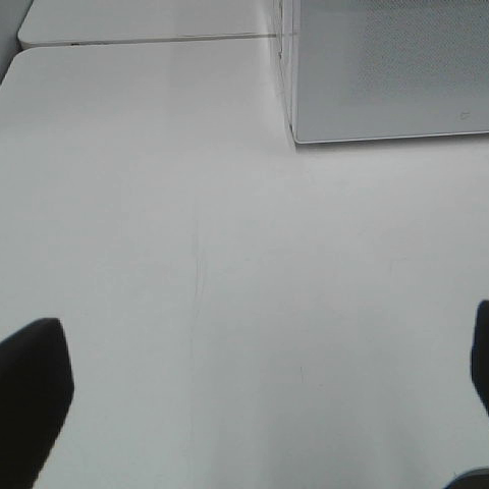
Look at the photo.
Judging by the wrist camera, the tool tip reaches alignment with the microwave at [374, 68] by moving up.
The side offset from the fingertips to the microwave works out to 10 centimetres right.
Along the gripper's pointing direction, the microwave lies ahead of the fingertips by 39 centimetres.
